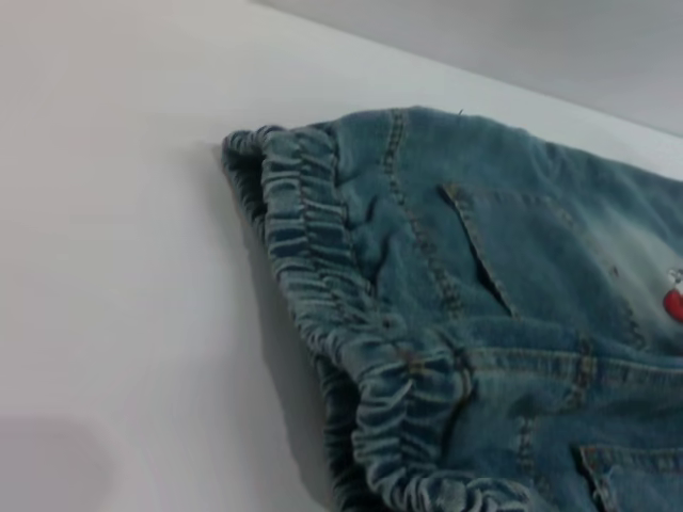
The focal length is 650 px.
(1) From the camera's viewpoint, is the surface at [59, 30] closer in than the surface at [368, 64]?
Solution: yes
(2) Determine whether the surface at [337, 218] is positioned at a distance of less than 60 centimeters from the camera.
Solution: yes
(3) Which is the closer of the two, the surface at [326, 117] or the surface at [84, 422]?
Solution: the surface at [84, 422]
